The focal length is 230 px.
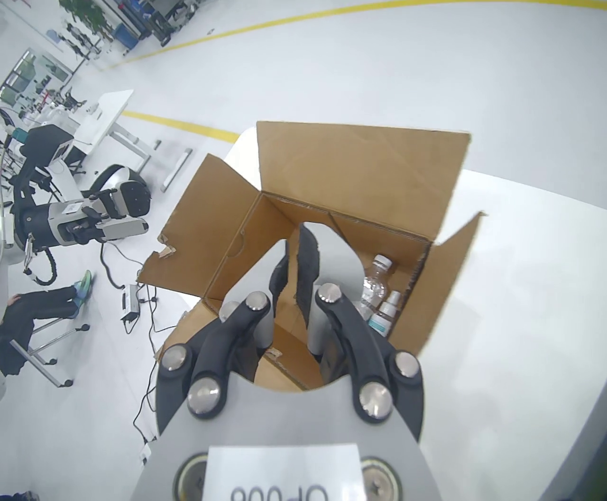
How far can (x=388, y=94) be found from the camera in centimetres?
132.1

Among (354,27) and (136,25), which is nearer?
(354,27)

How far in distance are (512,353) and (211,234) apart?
505 mm

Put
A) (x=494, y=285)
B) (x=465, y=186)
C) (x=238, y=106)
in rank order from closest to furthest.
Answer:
(x=494, y=285) → (x=465, y=186) → (x=238, y=106)

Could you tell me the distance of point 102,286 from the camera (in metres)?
1.95

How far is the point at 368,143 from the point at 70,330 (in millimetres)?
2637

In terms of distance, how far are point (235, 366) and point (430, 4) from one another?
2.35 meters

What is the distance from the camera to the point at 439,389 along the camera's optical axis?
0.33 meters

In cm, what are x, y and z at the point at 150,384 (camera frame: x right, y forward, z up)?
(-91.2, 136.6, -89.2)

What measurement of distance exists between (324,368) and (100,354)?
2.35 metres

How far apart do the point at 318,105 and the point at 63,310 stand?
8.495 ft

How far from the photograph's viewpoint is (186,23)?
11.089 feet

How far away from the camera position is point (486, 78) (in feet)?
3.56

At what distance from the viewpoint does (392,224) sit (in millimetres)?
289

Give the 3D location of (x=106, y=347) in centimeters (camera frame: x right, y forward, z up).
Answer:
(-145.0, 165.9, -81.6)

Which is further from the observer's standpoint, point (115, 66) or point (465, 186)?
point (115, 66)

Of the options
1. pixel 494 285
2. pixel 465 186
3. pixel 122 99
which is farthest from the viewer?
pixel 122 99

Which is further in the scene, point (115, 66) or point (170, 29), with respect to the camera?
point (115, 66)

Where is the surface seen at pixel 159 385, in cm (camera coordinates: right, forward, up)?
(-3.9, 6.3, -4.1)

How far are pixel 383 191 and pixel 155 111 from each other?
3339mm

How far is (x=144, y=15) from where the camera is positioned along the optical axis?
318.3 cm

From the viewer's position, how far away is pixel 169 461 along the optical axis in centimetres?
4.6

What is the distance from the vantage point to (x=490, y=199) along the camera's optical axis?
0.39 m
